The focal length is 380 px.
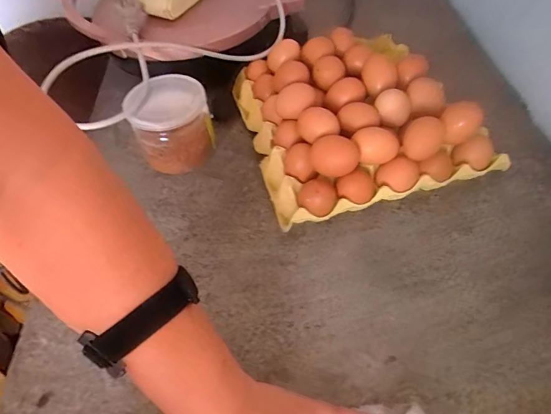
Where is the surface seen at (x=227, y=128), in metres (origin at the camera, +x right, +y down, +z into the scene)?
(-0.071, -0.115, 0.560)

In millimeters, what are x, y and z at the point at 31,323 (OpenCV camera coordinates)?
(-253, 121, 396)

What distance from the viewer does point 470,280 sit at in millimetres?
396

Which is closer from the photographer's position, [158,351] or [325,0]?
[158,351]

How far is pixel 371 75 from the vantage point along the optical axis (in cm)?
51.3

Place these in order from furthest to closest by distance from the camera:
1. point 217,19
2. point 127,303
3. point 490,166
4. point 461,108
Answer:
point 217,19, point 490,166, point 461,108, point 127,303

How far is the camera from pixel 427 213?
449 mm

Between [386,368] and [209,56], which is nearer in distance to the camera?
[386,368]

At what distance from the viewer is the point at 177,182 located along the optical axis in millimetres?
501

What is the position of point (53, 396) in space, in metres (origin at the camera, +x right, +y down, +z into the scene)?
(-0.204, 0.175, 0.352)

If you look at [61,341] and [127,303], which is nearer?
[127,303]

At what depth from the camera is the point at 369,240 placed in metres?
0.433

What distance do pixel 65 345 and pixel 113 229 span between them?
0.221 meters

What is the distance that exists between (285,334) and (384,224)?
17.2 centimetres

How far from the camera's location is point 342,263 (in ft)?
1.372

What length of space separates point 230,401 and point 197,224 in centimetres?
23.7

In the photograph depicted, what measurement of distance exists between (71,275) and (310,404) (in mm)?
211

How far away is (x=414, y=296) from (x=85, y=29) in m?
0.552

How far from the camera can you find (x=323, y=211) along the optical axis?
0.416m

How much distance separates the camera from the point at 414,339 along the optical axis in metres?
0.364

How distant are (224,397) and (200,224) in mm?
234

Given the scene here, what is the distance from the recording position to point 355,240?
0.435 meters

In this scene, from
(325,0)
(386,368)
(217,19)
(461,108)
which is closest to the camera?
(386,368)
